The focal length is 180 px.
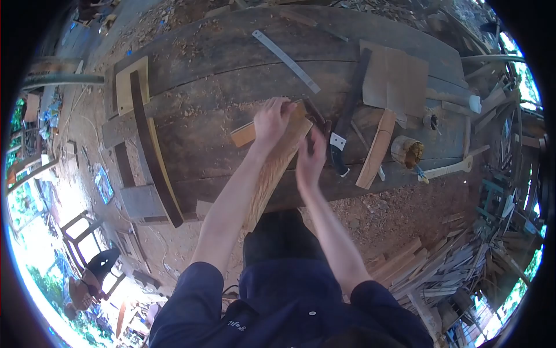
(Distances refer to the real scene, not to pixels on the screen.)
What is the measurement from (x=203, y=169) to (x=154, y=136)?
242 mm

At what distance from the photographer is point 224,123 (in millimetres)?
569

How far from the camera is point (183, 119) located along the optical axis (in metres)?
0.55

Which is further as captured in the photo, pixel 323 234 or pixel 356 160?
pixel 356 160

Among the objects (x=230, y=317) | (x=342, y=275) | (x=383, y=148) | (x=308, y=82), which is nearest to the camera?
(x=230, y=317)

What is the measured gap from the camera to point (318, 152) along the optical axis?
1.492 ft

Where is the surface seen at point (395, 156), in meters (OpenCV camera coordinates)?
(0.474, -0.094, 0.609)

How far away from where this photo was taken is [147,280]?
1596mm

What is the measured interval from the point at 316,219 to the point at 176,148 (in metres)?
0.55

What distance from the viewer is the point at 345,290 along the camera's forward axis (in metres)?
0.39

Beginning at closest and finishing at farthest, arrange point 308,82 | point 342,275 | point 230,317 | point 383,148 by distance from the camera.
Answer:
point 230,317 → point 342,275 → point 308,82 → point 383,148

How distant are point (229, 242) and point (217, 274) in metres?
0.09

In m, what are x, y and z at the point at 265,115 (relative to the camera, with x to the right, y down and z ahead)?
(-0.034, -0.166, 0.440)

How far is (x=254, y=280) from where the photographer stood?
489 millimetres

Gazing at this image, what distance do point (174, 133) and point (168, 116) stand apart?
2.69 inches

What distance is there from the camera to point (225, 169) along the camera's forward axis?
623 mm

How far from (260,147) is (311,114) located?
0.26 m

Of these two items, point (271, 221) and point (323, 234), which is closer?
point (323, 234)

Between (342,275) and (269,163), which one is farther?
(269,163)

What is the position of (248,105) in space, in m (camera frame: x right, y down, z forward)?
(-0.102, -0.251, 0.558)

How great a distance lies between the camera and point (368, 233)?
1.60m

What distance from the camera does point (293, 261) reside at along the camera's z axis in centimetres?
53.0

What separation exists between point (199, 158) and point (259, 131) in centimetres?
28.9
